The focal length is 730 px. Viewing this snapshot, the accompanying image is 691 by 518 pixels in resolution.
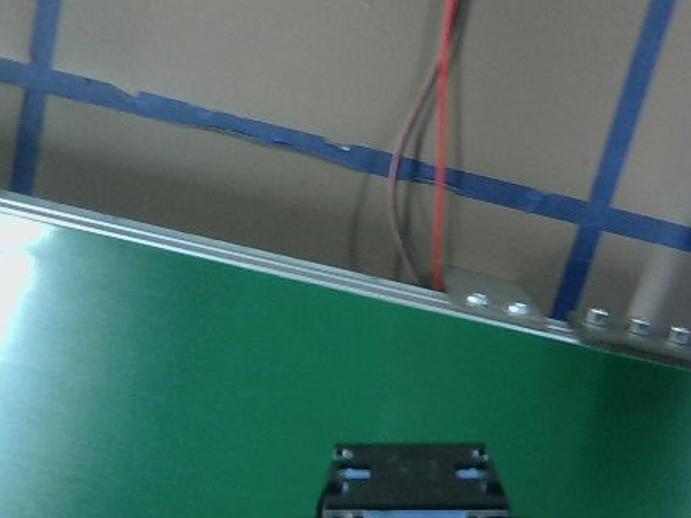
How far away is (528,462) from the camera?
25.0cm

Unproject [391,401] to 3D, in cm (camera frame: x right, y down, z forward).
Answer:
(1.6, 4.9, 24.9)

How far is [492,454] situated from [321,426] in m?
0.06

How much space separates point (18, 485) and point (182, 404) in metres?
0.07

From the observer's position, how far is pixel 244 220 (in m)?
0.31

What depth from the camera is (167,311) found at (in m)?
0.25

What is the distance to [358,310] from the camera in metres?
0.24

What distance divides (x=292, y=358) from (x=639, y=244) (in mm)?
156

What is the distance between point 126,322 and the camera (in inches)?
9.80

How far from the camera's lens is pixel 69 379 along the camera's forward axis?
25.3 centimetres

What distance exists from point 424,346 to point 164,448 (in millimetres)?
99

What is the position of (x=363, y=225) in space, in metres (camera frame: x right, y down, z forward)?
(0.008, -0.014, 0.308)

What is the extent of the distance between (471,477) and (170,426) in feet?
0.45

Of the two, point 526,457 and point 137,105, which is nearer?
point 526,457

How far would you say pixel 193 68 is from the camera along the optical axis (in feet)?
0.99

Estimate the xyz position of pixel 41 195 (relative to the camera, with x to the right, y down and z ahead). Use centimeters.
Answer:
(-12.9, -2.7, 31.4)

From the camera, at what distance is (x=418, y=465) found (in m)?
0.16

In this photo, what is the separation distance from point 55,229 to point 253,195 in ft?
0.29

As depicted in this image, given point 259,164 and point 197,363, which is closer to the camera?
point 197,363

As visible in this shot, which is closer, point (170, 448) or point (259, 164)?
point (170, 448)

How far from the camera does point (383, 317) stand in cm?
24.3
